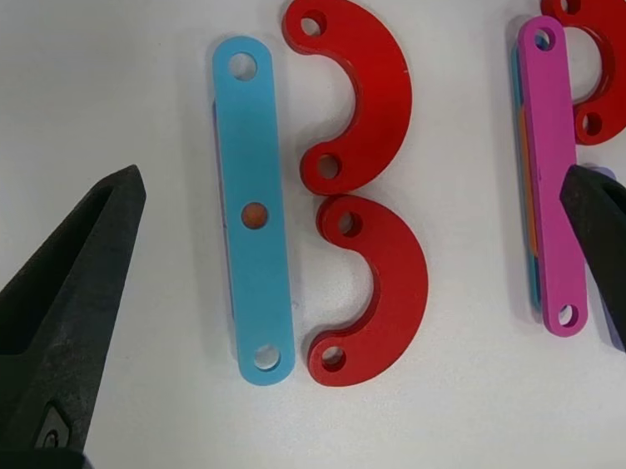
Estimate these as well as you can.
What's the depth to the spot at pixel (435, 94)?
It's roughly 20.9 centimeters from the lens.

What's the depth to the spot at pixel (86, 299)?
It's roughly 8.8 centimeters from the lens.

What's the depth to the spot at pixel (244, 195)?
It's roughly 18.3 centimeters from the lens.

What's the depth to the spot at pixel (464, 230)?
It's roughly 21.9 centimeters from the lens.

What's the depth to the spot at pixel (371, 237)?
It's roughly 20.1 centimeters from the lens.

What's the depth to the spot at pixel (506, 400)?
It's roughly 23.2 centimeters from the lens.

